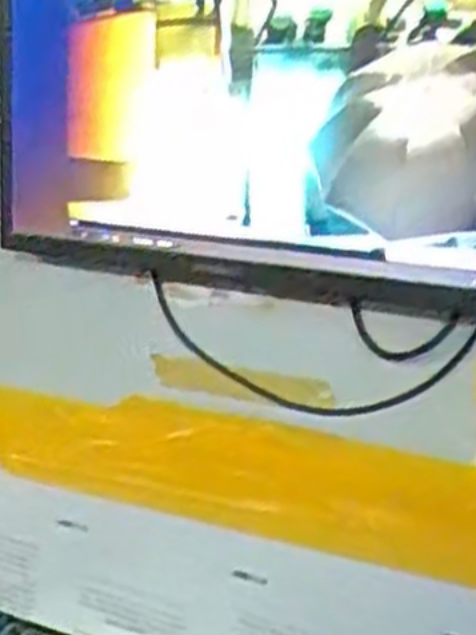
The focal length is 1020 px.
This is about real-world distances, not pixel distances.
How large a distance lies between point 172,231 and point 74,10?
21.2cm

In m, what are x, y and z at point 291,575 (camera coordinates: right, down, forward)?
(0.051, 0.244, 0.944)

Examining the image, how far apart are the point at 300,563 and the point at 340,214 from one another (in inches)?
13.02

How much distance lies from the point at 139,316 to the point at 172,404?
0.311ft

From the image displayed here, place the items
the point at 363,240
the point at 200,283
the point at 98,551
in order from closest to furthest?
the point at 363,240, the point at 200,283, the point at 98,551

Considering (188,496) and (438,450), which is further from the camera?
(188,496)

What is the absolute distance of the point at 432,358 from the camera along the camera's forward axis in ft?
2.80

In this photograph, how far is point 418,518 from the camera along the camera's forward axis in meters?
0.88

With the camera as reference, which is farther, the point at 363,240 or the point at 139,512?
the point at 139,512

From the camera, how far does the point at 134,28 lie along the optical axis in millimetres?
916

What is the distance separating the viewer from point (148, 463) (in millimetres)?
1019

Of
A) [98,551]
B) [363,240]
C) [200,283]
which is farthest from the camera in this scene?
[98,551]

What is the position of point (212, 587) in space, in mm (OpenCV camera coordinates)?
(-25, 265, 979)

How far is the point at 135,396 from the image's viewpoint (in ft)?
3.33

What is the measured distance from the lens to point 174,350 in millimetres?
997

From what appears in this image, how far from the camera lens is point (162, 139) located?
924 mm

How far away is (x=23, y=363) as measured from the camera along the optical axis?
1139 millimetres

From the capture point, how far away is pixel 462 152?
2.565ft

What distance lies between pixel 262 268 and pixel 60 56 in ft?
0.91

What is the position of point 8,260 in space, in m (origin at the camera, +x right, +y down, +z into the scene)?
(-0.237, -0.058, 1.057)

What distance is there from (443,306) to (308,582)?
0.29 m

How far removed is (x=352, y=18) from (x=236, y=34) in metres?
0.10

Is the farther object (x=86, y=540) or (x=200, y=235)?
(x=86, y=540)
